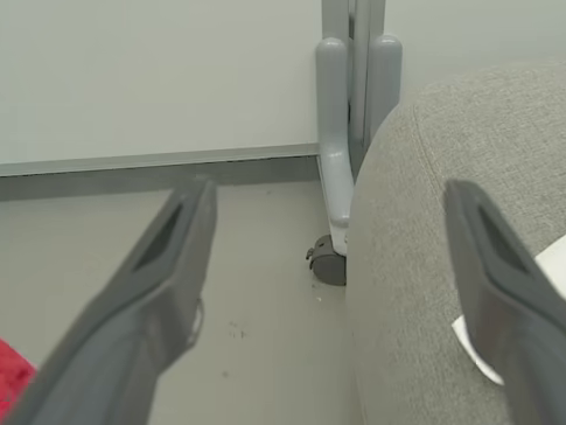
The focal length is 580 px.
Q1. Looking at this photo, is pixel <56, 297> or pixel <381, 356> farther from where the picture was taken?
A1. pixel <56, 297>

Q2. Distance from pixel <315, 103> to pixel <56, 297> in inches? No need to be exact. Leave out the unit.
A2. 16

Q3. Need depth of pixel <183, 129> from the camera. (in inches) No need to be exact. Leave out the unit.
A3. 30

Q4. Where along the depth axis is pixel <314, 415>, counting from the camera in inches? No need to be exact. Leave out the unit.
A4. 23

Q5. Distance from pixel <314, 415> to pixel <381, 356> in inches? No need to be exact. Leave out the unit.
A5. 10

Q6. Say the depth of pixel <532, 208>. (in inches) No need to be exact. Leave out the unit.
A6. 11

